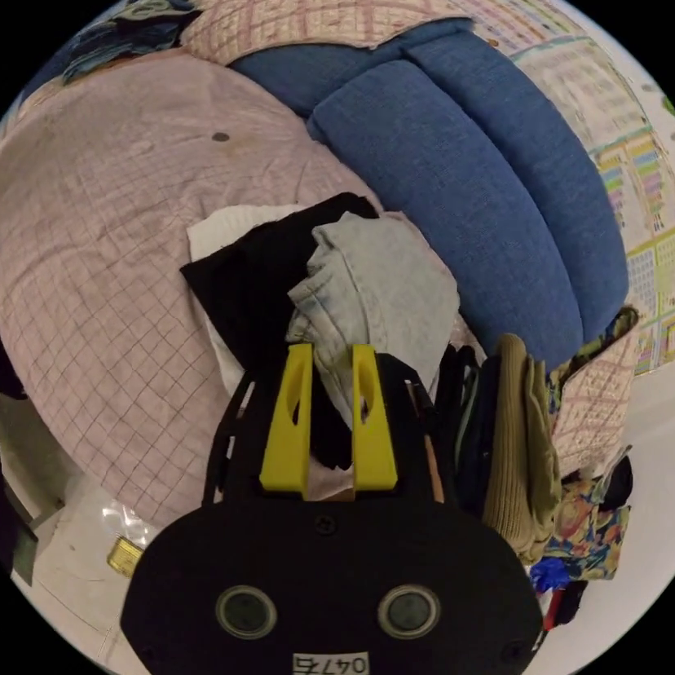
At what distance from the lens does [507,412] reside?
0.403m

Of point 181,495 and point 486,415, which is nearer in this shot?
point 181,495

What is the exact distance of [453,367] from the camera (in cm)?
58.5

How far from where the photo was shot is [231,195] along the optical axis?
1.249 feet

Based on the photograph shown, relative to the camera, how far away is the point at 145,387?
0.225 meters

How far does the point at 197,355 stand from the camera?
0.275m

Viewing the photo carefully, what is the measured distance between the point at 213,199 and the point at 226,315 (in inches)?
10.17

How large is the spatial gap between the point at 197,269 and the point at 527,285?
88.3 centimetres

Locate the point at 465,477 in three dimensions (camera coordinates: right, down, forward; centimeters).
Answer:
(27.1, 29.3, 38.8)

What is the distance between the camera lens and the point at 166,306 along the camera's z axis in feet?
0.876

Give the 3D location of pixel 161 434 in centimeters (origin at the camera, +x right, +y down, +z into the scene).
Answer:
(-21.8, 11.4, 22.0)

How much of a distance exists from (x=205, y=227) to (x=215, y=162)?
19.3 cm

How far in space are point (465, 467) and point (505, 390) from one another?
0.666 feet

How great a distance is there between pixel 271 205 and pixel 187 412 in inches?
16.15

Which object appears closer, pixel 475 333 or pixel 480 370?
pixel 480 370

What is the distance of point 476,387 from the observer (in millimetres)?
532

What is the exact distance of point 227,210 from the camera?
1.168ft

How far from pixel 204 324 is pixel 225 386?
3.59 inches

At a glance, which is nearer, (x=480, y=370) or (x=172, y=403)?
(x=172, y=403)

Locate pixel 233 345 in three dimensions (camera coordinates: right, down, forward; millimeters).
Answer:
(-132, 8, 277)

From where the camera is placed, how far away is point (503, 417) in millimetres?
399

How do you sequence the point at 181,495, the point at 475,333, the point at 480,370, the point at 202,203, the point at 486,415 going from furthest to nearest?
the point at 475,333 → the point at 480,370 → the point at 486,415 → the point at 202,203 → the point at 181,495

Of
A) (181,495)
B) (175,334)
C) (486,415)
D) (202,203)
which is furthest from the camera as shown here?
(486,415)
